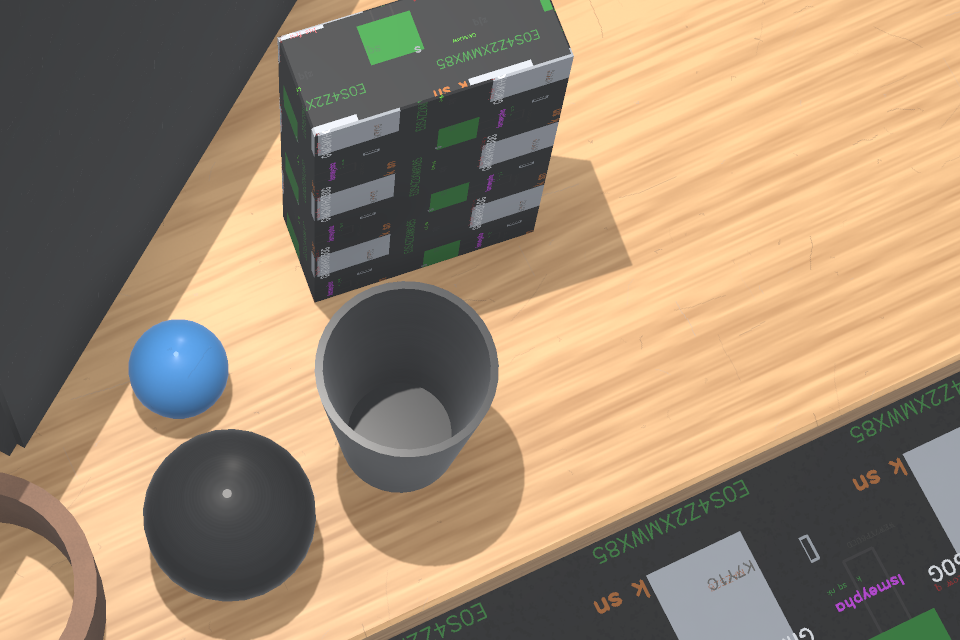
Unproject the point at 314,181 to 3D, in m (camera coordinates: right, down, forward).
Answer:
(-0.060, -0.050, 0.949)

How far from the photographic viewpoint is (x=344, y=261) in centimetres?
104.4

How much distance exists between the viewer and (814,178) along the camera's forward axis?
1.111 m

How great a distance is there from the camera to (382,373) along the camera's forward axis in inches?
41.57

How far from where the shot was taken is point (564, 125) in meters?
1.112

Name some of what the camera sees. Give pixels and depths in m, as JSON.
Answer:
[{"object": "cup", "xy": [405, 381], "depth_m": 1.066}, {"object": "ball", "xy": [229, 515], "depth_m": 0.983}]

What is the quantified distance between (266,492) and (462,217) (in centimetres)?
14.1

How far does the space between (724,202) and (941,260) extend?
0.094m

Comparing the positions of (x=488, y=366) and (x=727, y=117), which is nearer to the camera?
(x=488, y=366)

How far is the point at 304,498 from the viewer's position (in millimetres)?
1004

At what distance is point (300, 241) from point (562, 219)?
11.5 centimetres

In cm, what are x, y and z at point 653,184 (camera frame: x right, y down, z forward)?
(7.3, -5.7, 110.6)

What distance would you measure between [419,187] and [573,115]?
139 mm

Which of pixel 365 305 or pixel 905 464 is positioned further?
pixel 905 464

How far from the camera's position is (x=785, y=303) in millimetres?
1093

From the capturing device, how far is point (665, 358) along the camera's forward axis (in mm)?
1082

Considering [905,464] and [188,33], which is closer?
[188,33]

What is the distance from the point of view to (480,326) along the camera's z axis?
985 millimetres
